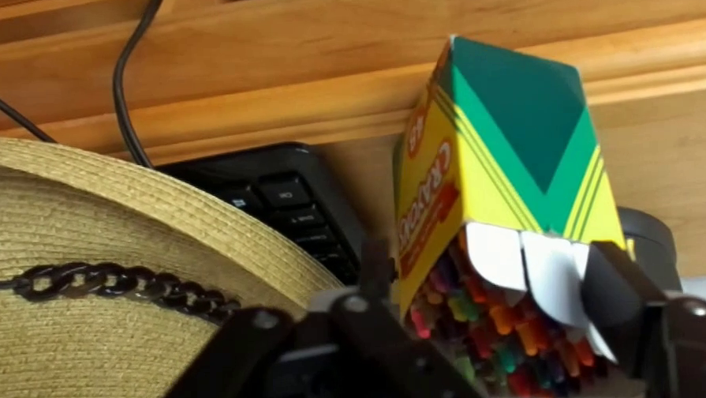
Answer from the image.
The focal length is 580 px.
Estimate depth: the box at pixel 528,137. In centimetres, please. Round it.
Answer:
About 18 cm.
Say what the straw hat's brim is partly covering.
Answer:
the black keyboard
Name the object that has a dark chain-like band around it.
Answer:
a straw hat
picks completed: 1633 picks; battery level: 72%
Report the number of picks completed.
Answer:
1633 picks
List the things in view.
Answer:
A straw hat, a black keyboard, an open box of crayons, a black cable, a wooden surface and parts of a black gripper are in view.
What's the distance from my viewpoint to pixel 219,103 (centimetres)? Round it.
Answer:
About 28 cm.
